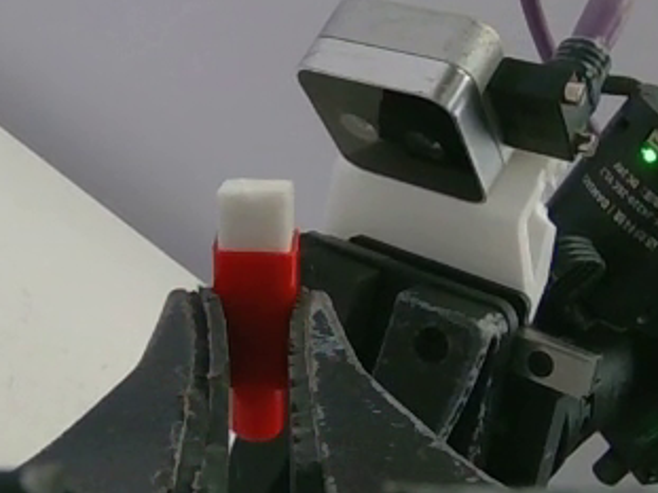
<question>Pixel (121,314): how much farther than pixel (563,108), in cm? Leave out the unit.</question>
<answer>50.7</answer>
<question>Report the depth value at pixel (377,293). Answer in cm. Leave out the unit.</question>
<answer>21.0</answer>
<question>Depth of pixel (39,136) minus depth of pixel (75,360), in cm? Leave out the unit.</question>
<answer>23.1</answer>
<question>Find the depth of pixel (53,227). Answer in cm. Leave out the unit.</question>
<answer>73.6</answer>
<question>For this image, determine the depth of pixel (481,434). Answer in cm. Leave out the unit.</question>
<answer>20.9</answer>
